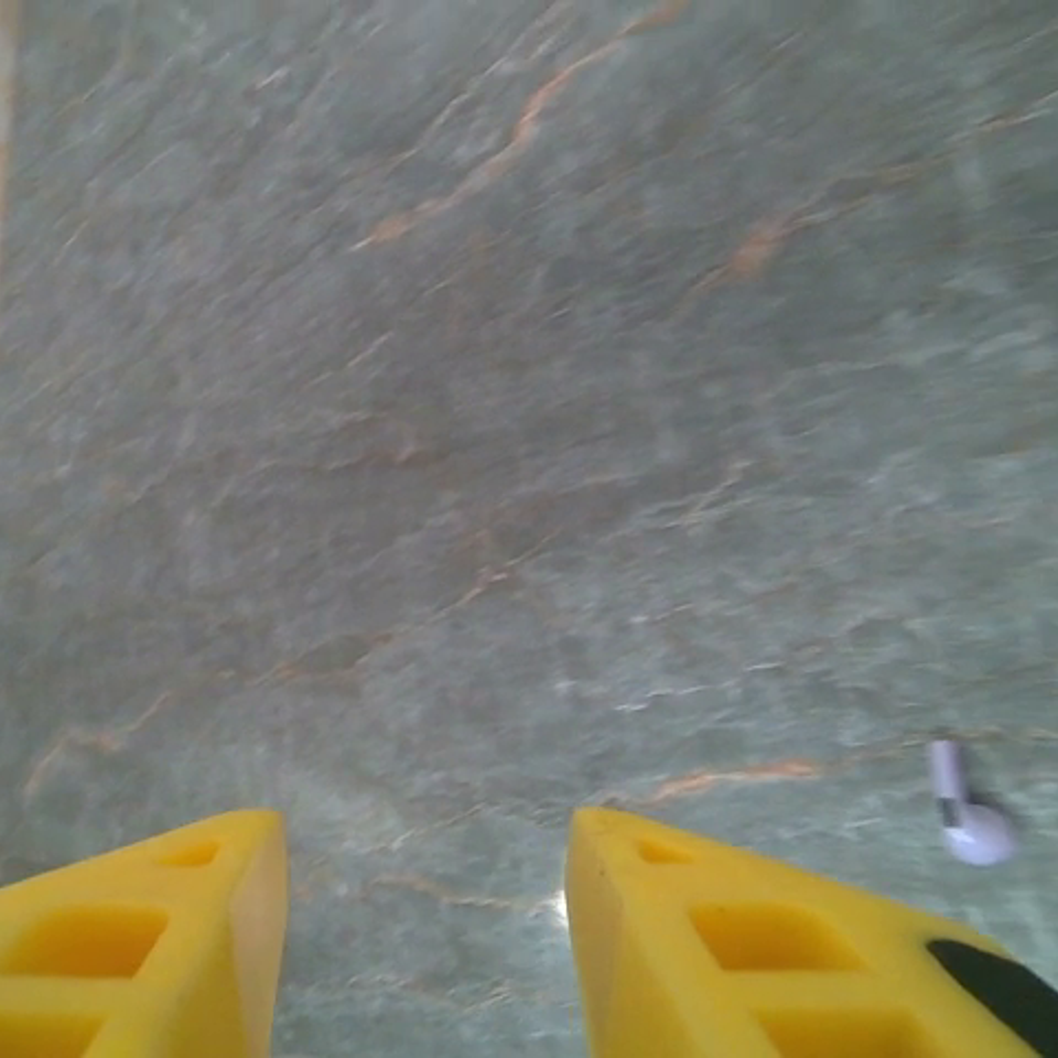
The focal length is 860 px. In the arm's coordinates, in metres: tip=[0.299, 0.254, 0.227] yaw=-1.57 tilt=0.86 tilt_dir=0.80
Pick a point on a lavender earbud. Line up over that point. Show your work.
Lavender earbud: at (968, 807)
Spot straight below the gripper: (874, 695)
Gap right in the image: about 0.023 m
Gap up in the image: about -0.028 m
Image right, in the arm's axes = (cos(yaw), sin(yaw)) = (cos(-1.57), sin(-1.57)) = (0.001, -1.000)
Image up, in the arm's axes = (-sin(yaw), cos(yaw)) = (1.000, 0.001)
Move = gap right * image right + gap up * image up = 0.023 * (0.001, -1.000) + (-0.028) * (1.000, 0.001) = (-0.028, -0.023) m
Target = tip + move = (0.299, 0.254) + (-0.028, -0.023) = (0.271, 0.231) m
Distance to move = sqrt((-0.028)^2 + (-0.023)^2) = 0.036 m
Lined up before the move (within 0.02 m)? 0.036 >= 0.02, so no
